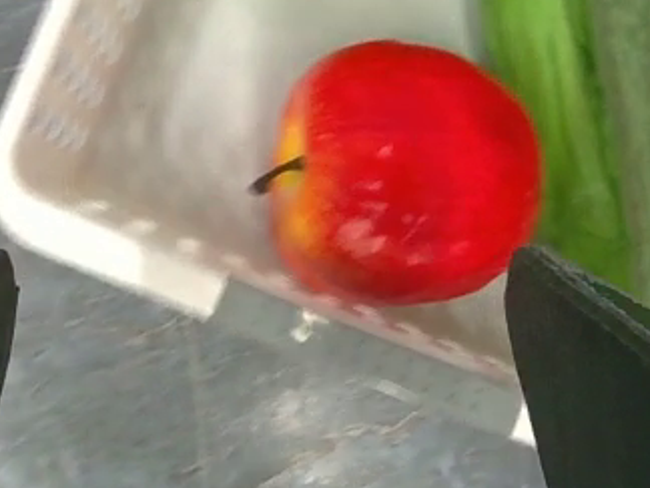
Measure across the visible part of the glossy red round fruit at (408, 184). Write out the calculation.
True size ~ 7.3 cm
Edges: (282, 128), (528, 238)
Size in the image = sqrt((528 - 282)**2 + (238 - 128)**2) = 269 px
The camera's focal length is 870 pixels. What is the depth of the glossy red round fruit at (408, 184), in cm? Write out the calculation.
Distance = focal length * true size / size in the image = 870 * 7.3 / 269 = 23.6 cm
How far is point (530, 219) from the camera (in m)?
0.237
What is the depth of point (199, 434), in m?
0.288
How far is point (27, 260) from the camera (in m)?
0.289
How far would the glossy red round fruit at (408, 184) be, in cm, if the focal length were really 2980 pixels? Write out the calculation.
Distance = focal length * true size / size in the image = 2980 * 7.3 / 269 = 80.9 cm
